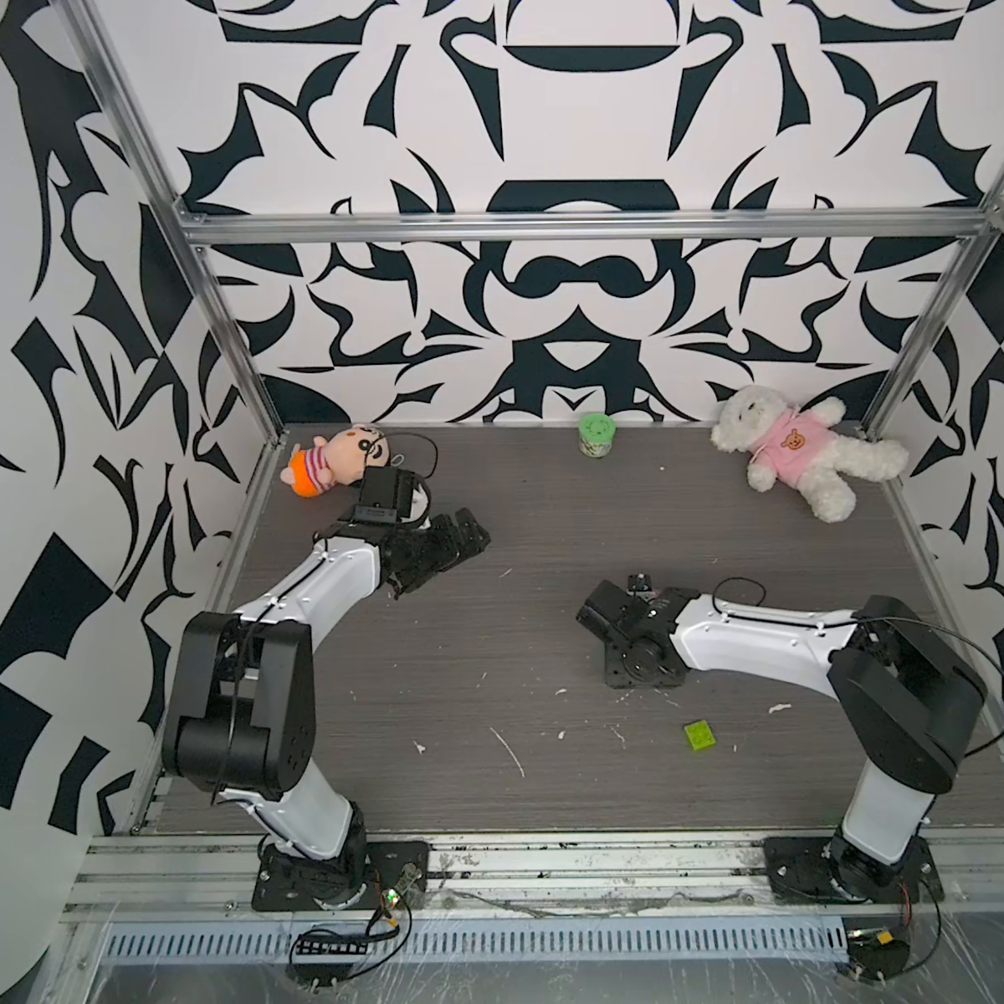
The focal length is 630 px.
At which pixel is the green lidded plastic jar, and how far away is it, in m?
(596, 429), 1.155 m
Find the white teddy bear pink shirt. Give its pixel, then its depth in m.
(797, 448), 1.089 m
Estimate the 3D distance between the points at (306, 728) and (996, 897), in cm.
81.0
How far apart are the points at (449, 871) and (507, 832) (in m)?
0.08
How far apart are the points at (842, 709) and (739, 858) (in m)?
0.40
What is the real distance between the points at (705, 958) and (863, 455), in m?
0.76
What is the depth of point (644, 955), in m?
0.71
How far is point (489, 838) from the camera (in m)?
0.79
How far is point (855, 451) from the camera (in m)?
1.06
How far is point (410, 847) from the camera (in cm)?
77.2
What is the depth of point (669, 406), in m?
1.24
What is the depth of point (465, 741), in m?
0.86
